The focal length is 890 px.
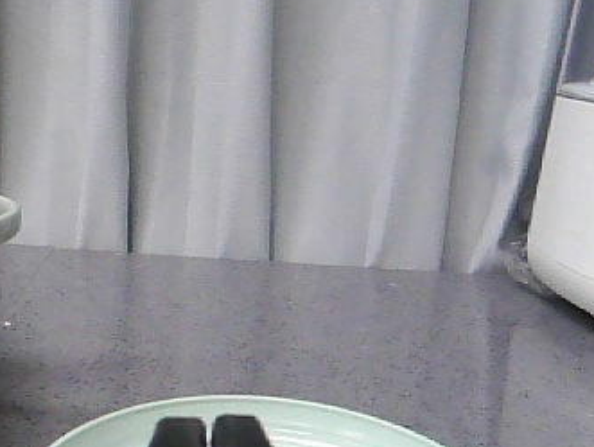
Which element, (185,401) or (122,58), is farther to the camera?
(122,58)

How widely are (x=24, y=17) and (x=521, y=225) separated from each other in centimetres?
46.5

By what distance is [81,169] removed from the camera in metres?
0.78

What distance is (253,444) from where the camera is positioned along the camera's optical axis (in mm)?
105

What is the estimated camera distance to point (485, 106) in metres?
0.80

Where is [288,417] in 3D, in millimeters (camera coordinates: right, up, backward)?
(-4, -95, -434)

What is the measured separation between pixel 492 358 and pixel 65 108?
1.366 feet

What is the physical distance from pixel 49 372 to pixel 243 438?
0.44 meters

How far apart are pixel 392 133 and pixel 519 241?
5.69 inches

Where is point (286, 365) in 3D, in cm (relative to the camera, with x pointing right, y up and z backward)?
(-0.7, -9.1, -56.6)

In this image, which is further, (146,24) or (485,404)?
(146,24)

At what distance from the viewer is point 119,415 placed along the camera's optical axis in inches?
16.06

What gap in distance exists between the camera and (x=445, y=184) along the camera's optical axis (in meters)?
0.80

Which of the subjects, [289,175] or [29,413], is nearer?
[29,413]

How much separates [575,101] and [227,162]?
28.3 centimetres

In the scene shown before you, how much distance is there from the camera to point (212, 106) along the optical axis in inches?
30.49

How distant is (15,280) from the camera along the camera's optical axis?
683mm

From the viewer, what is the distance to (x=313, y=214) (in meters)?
0.81

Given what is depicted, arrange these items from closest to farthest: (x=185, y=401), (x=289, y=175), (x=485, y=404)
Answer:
(x=185, y=401) → (x=485, y=404) → (x=289, y=175)

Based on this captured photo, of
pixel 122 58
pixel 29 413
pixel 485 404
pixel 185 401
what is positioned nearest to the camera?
pixel 185 401

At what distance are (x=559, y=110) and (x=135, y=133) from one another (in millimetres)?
350

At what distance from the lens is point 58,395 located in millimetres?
487

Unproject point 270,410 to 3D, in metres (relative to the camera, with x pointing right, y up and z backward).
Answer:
(-0.013, -0.093, -0.437)
